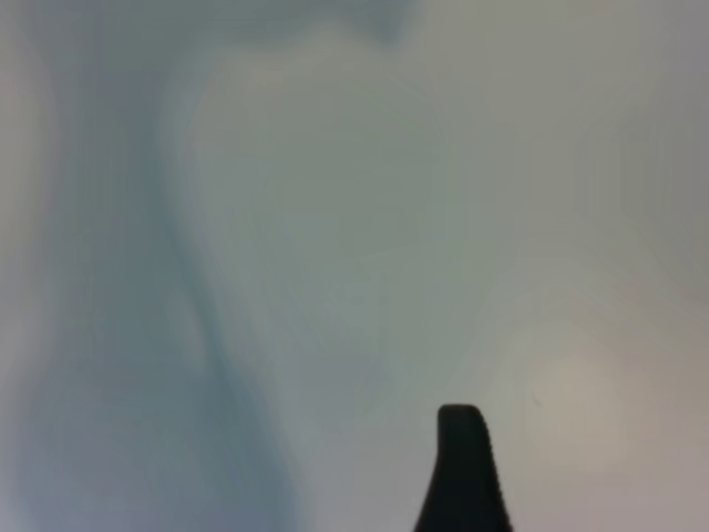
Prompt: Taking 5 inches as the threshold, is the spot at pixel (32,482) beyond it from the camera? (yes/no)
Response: Yes.

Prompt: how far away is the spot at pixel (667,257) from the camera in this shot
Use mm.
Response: 212

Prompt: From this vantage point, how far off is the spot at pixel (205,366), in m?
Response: 0.242

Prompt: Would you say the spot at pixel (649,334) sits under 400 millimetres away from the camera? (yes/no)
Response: Yes.

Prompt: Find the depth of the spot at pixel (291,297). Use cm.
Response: 22.6

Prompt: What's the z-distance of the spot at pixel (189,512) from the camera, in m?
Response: 0.255

